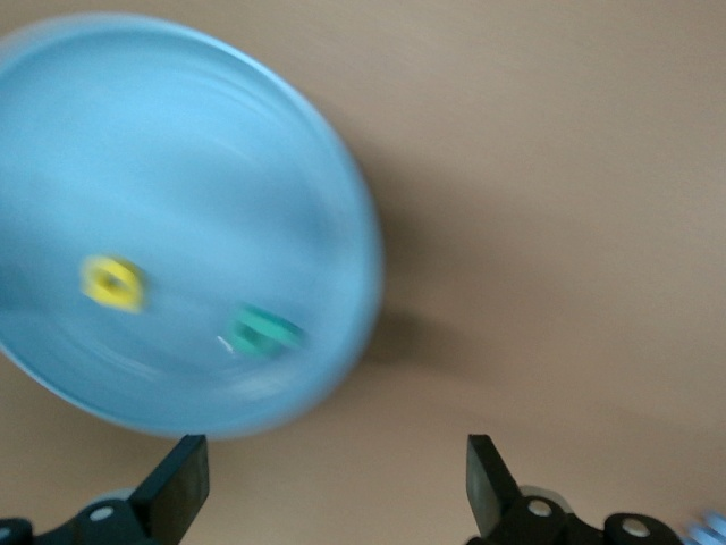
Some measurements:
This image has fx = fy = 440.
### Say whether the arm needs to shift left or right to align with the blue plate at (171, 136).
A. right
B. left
B.

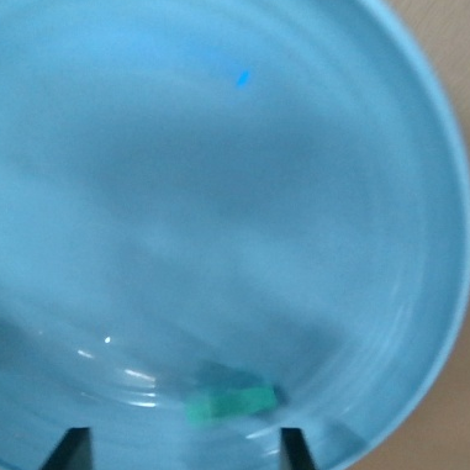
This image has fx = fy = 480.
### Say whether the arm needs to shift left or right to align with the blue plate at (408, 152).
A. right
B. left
A.

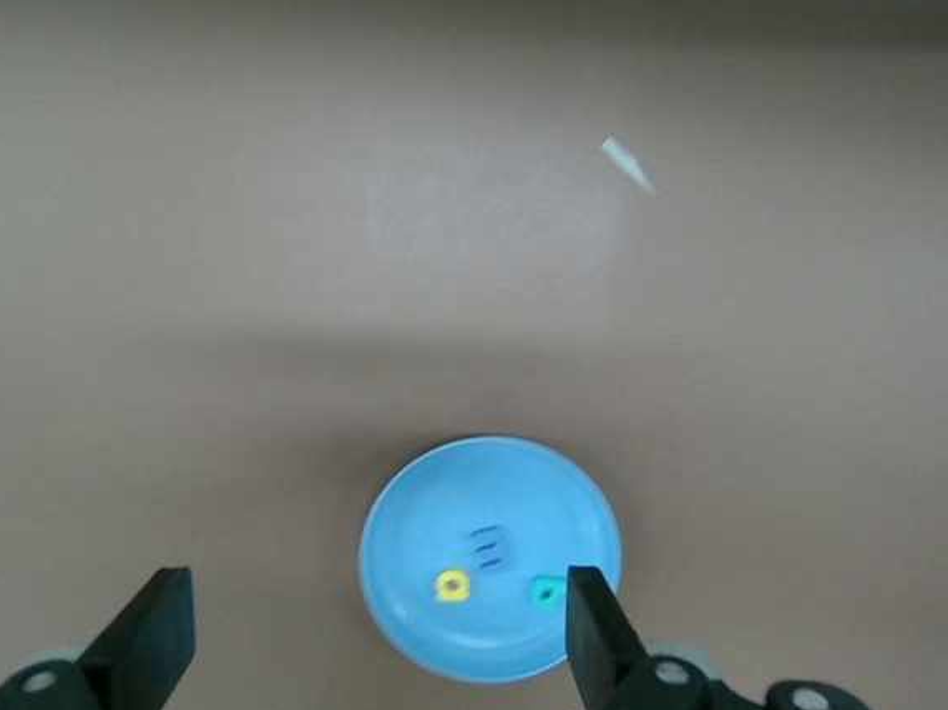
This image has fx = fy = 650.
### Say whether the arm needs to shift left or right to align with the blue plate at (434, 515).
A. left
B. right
B.

